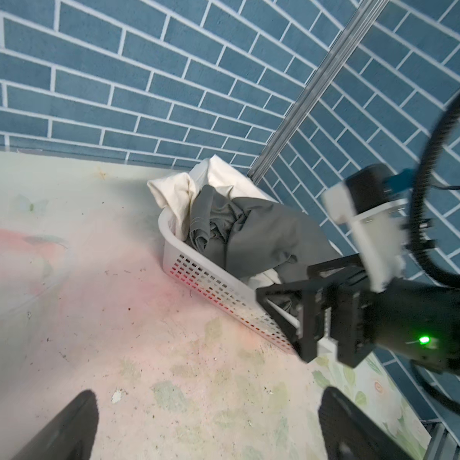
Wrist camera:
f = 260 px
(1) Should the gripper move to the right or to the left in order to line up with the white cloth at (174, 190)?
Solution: left
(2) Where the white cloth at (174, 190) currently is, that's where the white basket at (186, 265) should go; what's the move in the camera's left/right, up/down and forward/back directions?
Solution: left: 17mm, up: 99mm, back: 11mm
